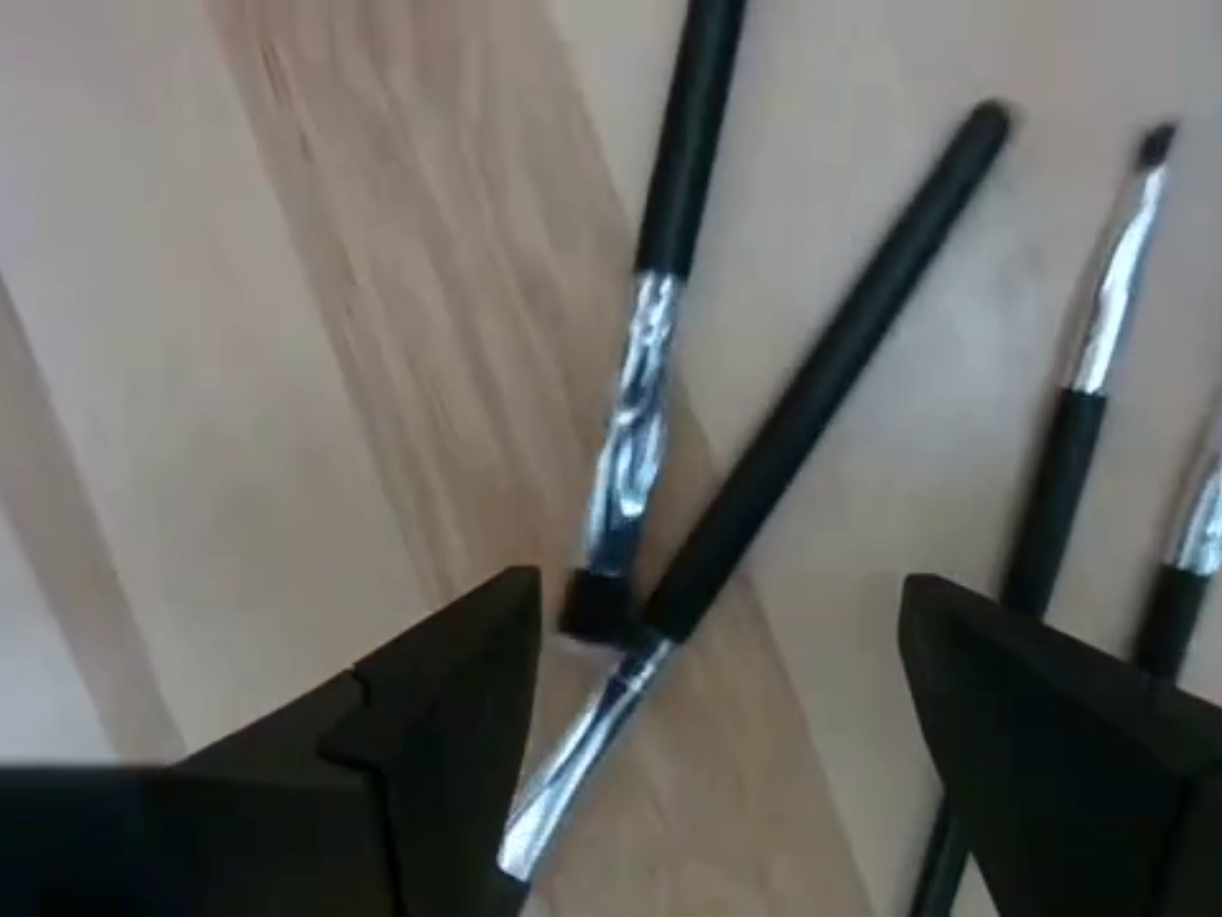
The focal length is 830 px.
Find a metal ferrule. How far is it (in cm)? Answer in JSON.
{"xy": [553, 788], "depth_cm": 11.8}
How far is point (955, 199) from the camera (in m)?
0.11
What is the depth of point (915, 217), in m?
0.11
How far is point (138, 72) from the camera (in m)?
0.12
